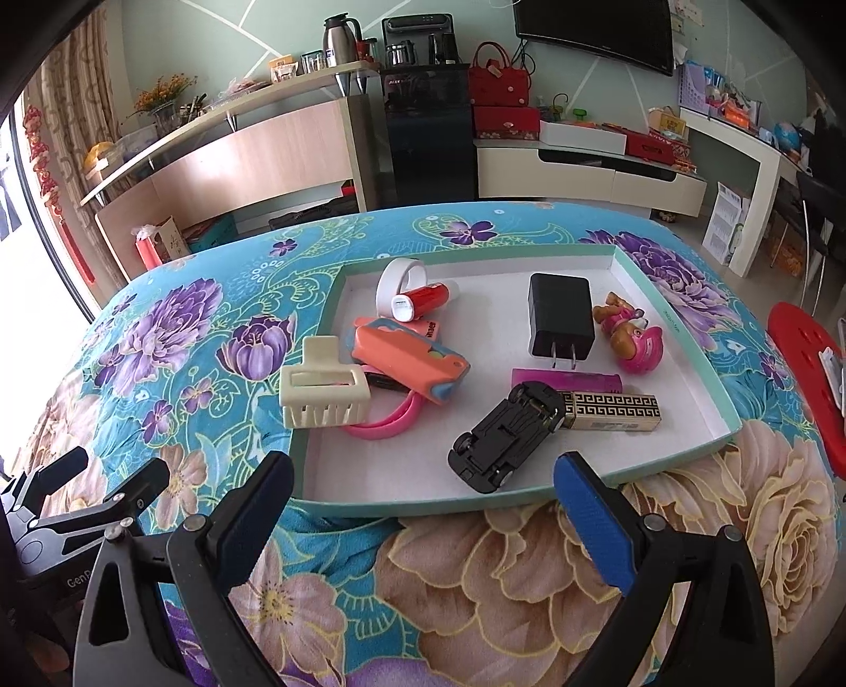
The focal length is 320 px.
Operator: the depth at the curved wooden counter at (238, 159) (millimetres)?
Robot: Roughly 1108 millimetres.
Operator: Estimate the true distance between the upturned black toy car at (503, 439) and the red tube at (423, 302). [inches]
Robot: Roughly 4.7 inches.
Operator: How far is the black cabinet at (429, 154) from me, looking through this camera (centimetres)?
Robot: Roughly 105.8 centimetres.
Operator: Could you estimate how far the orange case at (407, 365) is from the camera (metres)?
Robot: Roughly 0.186 metres.
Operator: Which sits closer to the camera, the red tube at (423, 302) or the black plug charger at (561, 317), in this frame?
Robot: The black plug charger.
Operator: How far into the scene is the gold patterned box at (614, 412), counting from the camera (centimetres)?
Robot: Roughly 17.4 centimetres.
